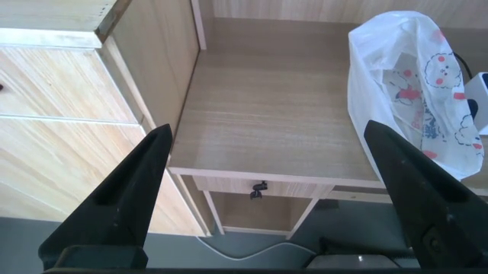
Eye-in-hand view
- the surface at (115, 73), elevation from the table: 19 cm
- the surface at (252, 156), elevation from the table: 0 cm
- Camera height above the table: 39 cm
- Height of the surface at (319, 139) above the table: 0 cm
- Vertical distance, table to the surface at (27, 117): 10 cm
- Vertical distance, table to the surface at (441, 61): 8 cm
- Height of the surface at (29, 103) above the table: 14 cm
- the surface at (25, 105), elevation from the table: 13 cm
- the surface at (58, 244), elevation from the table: 31 cm
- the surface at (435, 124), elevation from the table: 2 cm
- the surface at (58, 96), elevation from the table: 16 cm
